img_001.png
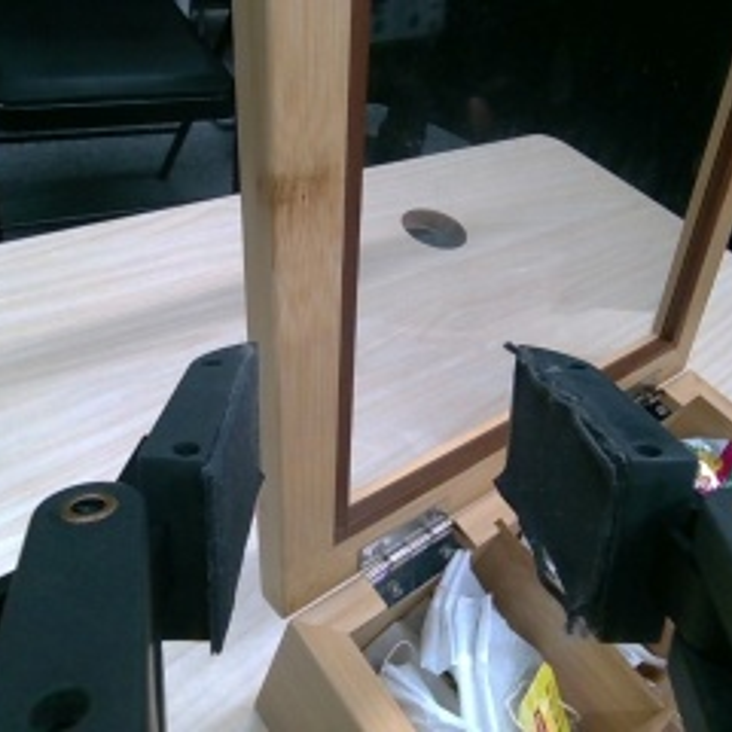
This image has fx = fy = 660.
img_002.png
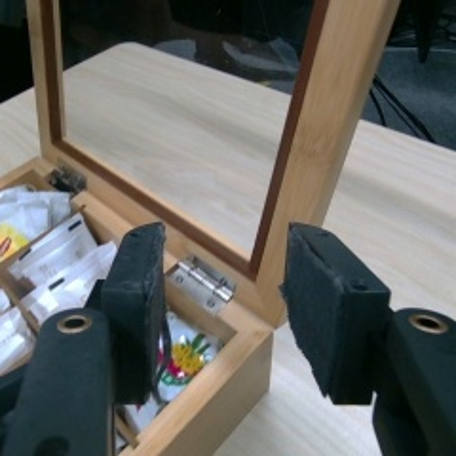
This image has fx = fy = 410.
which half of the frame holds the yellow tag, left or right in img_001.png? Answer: right
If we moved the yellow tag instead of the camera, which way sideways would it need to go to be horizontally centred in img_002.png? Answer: right
